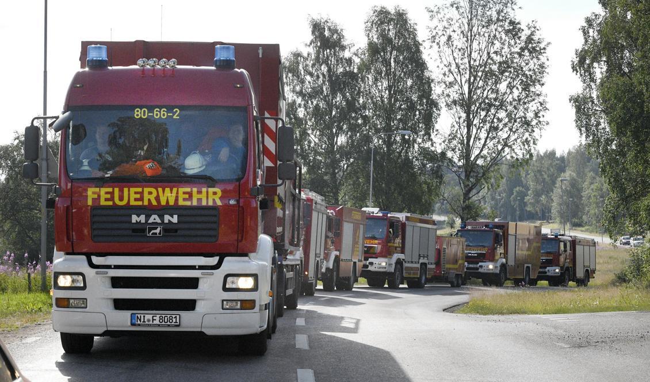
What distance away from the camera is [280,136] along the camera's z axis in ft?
31.9

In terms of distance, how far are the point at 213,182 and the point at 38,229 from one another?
2079 inches

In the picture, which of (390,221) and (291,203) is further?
(390,221)

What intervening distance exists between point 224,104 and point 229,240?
59.9 inches

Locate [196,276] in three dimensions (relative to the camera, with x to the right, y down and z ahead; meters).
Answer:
(-1.34, 0.89, 9.16)

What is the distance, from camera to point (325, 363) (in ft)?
31.7

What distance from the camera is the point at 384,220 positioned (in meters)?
34.1

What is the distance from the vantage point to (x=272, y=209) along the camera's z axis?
42.2 feet

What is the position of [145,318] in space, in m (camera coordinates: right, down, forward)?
(-1.85, 1.31, 9.09)

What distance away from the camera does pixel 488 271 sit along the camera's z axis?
41469 mm

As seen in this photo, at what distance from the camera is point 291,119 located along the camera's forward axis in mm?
57750

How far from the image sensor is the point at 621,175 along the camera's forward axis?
122 feet

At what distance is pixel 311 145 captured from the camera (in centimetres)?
5809

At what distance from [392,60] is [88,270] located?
4919 cm

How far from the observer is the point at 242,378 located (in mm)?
8359

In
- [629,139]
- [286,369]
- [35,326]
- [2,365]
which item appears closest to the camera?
[2,365]

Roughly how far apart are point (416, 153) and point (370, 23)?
9.16 metres

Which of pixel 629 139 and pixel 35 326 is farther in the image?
pixel 629 139

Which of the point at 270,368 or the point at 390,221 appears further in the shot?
the point at 390,221

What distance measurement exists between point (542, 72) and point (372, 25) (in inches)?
466

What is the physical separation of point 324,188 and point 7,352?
54.7m

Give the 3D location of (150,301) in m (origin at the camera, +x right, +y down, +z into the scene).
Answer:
(-1.82, 1.15, 9.17)

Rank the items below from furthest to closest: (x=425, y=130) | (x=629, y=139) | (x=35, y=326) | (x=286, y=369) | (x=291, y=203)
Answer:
(x=425, y=130)
(x=629, y=139)
(x=291, y=203)
(x=35, y=326)
(x=286, y=369)
